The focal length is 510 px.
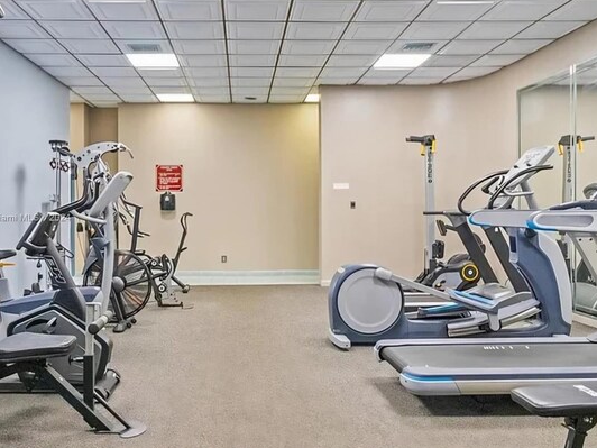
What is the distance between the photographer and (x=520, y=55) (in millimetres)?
6146

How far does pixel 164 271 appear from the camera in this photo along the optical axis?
604cm

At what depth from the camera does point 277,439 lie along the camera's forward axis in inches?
97.0

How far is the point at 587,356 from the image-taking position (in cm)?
307

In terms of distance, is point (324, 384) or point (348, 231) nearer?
point (324, 384)

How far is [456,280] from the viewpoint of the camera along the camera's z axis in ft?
19.6

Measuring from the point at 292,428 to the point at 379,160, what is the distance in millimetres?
5479

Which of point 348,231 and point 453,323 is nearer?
point 453,323

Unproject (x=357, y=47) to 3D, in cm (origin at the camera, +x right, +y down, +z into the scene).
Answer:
(66, -198, 573)

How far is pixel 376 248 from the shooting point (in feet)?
24.8

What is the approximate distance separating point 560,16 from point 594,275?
9.66 ft

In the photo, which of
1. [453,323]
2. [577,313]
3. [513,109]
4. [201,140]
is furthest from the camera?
[201,140]

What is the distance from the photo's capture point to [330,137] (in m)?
7.50

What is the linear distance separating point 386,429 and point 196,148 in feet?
21.8

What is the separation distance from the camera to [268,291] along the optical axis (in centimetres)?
729

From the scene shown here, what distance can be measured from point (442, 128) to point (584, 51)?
251cm

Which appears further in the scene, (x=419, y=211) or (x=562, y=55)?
(x=419, y=211)

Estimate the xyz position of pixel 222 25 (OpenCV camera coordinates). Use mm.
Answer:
(-738, -1936, 4927)

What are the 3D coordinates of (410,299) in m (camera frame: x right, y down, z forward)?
(1.20, 0.81, 5.53)

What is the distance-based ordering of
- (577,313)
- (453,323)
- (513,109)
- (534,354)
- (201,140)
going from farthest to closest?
(201,140) → (513,109) → (577,313) → (453,323) → (534,354)

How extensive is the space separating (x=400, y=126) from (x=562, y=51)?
2.49m

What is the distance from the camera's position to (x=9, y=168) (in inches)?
217

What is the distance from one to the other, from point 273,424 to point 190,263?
19.8ft
